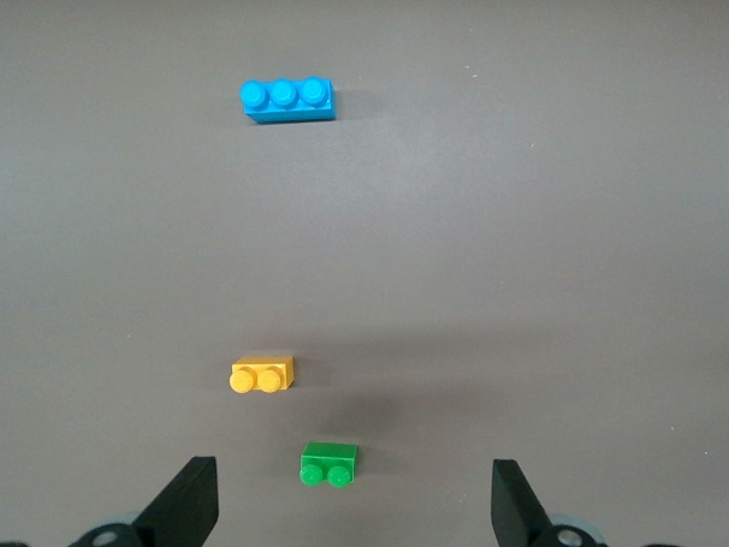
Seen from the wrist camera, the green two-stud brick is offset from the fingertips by 2.3 in left.
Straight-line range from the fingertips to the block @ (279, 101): 16.8 in.
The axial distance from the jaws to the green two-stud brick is 14.2 in.
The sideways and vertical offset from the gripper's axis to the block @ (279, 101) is 4.0 in left and 9.2 in up.
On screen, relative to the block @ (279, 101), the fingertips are lower.
